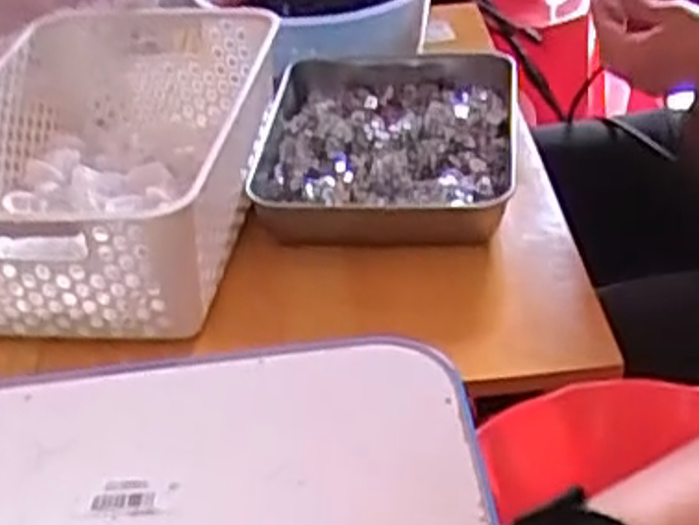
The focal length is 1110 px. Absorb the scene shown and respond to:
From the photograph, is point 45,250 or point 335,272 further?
point 335,272

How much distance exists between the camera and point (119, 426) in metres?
0.48

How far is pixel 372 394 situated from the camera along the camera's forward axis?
19.39 inches

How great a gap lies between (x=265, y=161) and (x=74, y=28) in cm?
20.8

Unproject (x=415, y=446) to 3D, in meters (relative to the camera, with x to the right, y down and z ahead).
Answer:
(0.028, 0.078, 0.466)

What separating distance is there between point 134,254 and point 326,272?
0.562 feet

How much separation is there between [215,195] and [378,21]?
0.33m

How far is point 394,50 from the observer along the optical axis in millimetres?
1063

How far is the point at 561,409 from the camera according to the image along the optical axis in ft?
2.17

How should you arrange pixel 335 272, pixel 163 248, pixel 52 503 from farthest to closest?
pixel 335 272
pixel 163 248
pixel 52 503

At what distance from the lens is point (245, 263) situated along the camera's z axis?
841 millimetres

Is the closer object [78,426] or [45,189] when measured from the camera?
[78,426]

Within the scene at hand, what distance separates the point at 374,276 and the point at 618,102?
50.9 cm

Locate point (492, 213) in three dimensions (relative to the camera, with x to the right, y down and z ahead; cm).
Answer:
(10.7, -3.6, 82.6)

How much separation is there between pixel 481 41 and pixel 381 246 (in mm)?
471

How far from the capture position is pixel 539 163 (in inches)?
36.51

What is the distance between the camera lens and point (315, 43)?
107.4 centimetres

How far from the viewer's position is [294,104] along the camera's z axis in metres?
0.97

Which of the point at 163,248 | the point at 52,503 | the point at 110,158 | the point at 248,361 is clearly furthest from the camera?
the point at 110,158

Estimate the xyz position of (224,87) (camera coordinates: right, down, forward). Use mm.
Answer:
(-108, -151, 979)

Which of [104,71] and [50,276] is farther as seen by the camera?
[104,71]

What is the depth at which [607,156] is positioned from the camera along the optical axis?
1.13 meters
